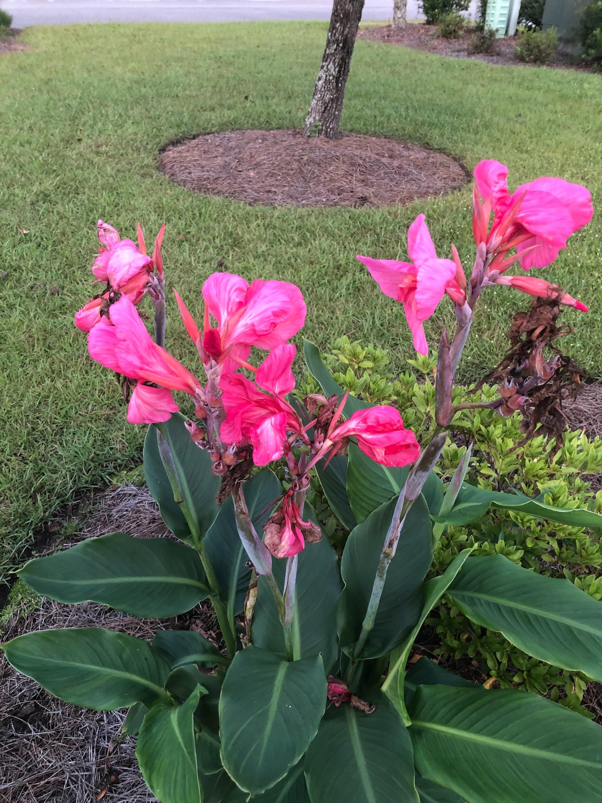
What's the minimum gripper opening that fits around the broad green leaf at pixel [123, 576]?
Approx. 0.108 metres.

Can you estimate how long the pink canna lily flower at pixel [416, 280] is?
Approx. 0.118 metres.

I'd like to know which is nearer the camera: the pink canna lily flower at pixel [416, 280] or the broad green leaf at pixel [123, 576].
The pink canna lily flower.

